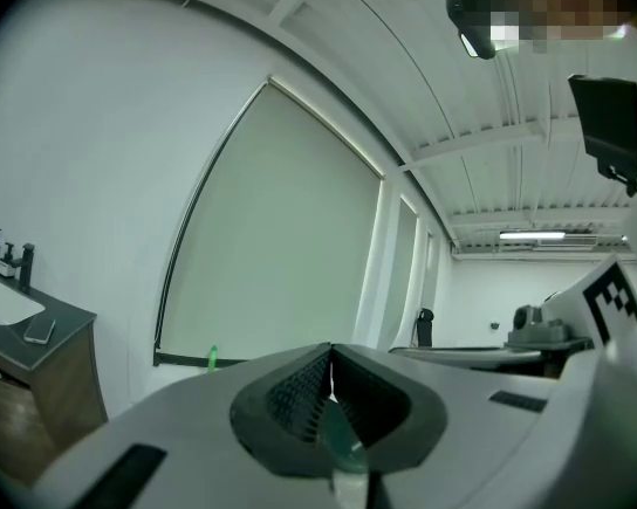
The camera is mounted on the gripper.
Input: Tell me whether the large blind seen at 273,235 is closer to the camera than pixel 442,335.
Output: Yes
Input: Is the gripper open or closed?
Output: Nearly closed
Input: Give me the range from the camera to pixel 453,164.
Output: The depth is 1.78 m.
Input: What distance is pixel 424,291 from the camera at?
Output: I'd say 2.90 m.
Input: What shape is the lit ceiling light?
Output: A long, thin strip
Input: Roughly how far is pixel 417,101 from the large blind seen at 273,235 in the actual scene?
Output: Straight line: 1.83 m.
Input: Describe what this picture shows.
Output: A wide-angle view past a gripper's dark jaws shows a white room with covered windows, a beamed ceiling and a cabinet with a dark top on the left.
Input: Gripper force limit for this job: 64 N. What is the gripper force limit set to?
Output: 64 N
